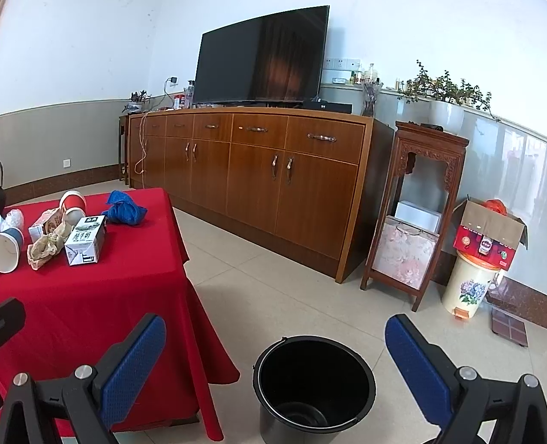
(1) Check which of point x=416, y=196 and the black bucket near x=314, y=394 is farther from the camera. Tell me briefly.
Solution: point x=416, y=196
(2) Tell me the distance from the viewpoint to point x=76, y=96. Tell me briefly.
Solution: Looks like 6.5 ft.
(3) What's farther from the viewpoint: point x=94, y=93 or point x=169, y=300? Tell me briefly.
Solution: The more distant is point x=94, y=93.
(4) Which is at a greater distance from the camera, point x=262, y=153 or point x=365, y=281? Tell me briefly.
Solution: Point x=262, y=153 is deeper.
